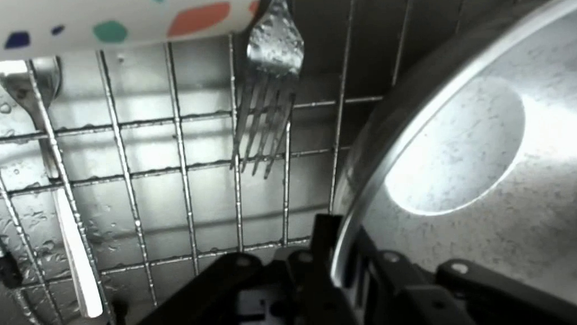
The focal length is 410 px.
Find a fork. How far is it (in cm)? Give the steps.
Position in the image: (274, 51)
Edges: (245, 74), (296, 85)
Apparent span = √((296 - 245)² + (85 - 74)²) = 52 px
Physical span ≈ 2.4 cm
Depth = focal length × physical span / apparent span = 410 × 2.4 / 52 = 18.9 cm
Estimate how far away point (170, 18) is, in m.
0.110
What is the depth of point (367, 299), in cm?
12.8
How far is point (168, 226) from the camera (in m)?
0.245
